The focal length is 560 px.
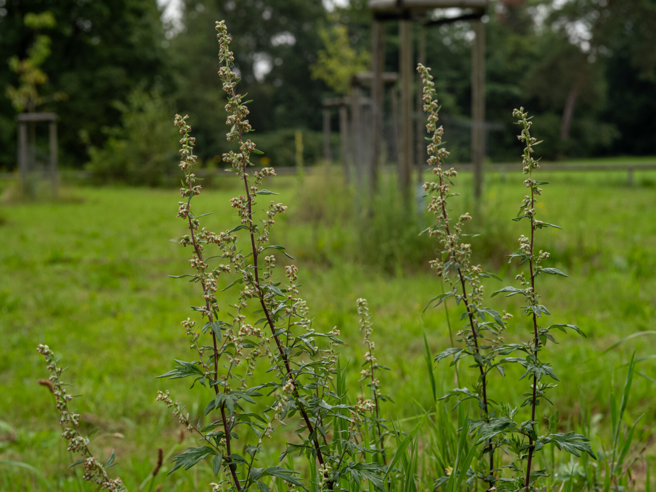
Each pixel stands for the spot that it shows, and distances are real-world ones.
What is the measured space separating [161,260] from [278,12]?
35.3 metres

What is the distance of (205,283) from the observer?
2.99ft

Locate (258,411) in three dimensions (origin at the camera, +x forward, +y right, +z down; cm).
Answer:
(266, -33, 78)

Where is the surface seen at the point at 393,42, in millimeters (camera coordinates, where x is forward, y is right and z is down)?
(31901, 3741, -11565)

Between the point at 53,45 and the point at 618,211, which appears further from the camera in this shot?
the point at 53,45

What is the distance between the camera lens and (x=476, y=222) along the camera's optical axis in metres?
4.85

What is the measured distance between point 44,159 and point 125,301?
1114 cm

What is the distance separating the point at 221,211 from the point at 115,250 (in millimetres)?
4214

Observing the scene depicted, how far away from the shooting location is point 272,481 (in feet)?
5.03

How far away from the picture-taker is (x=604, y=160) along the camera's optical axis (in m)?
32.2

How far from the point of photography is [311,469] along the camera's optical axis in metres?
1.06

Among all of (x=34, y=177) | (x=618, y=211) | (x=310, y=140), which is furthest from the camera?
(x=310, y=140)

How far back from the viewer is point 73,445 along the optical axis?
97cm

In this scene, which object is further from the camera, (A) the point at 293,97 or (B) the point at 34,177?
(A) the point at 293,97

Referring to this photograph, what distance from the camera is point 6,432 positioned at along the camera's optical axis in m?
2.54

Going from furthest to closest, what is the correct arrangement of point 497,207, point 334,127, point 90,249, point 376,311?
point 334,127 → point 90,249 → point 497,207 → point 376,311

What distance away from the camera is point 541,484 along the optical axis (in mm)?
1372

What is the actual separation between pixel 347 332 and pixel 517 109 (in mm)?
2705

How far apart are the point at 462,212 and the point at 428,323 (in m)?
1.26

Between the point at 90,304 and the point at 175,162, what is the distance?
16.1 m

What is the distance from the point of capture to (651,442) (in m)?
2.15

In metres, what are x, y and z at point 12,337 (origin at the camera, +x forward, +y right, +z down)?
(3.74, -2.06, 0.60)

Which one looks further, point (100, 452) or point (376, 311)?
point (376, 311)
